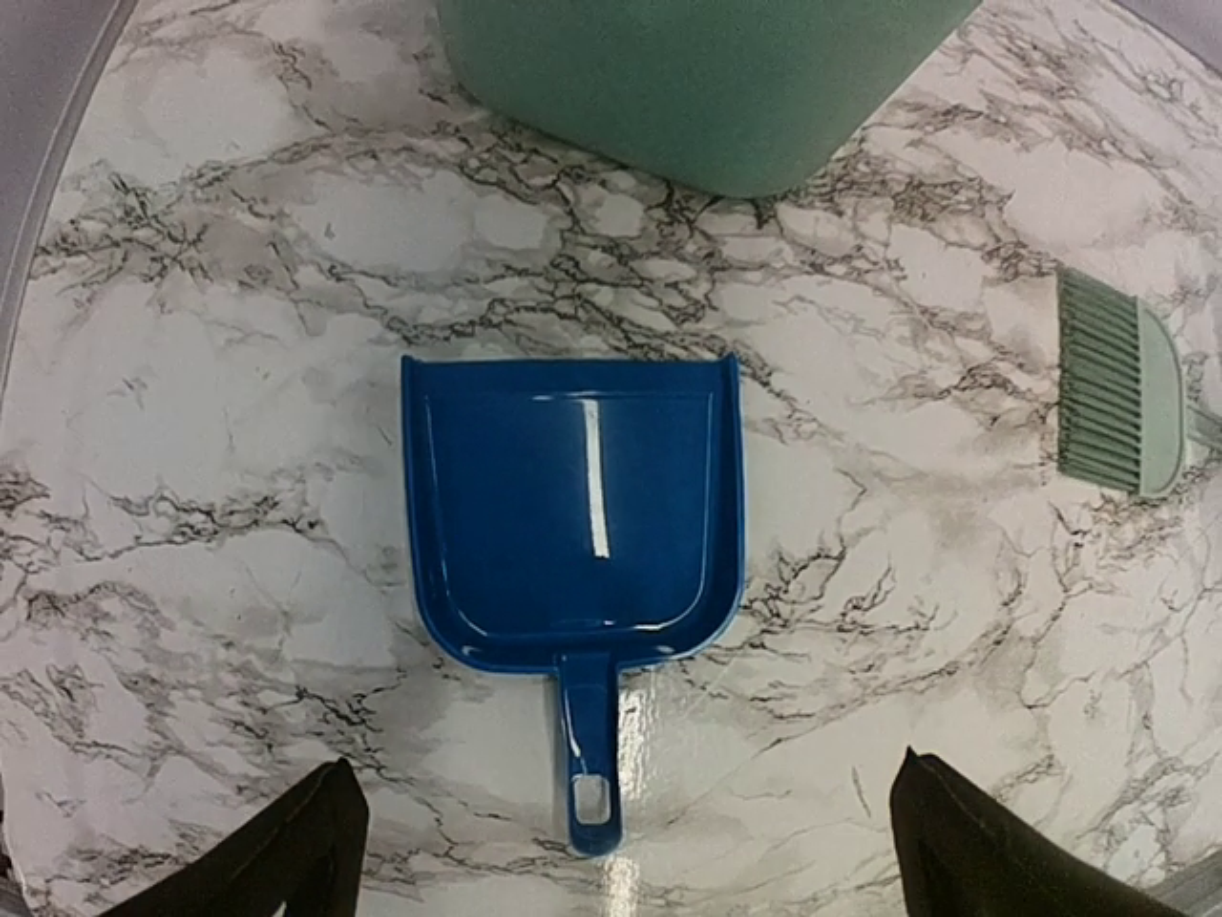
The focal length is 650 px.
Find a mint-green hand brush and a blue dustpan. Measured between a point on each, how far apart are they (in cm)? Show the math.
Mint-green hand brush: pixel (1131, 419), depth ≈ 28.7 cm
Blue dustpan: pixel (575, 486), depth ≈ 23.7 cm
Gap in the image plane ≈ 30.8 cm
Depth gap = 28.7 − 23.7 = 5.0 cm
Total distance = √(gap in the image plane² + depth gap²) = √(30.8² + 5.0²) = 31.2 cm
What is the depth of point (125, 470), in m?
0.217
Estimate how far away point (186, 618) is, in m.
0.215
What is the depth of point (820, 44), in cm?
14.9
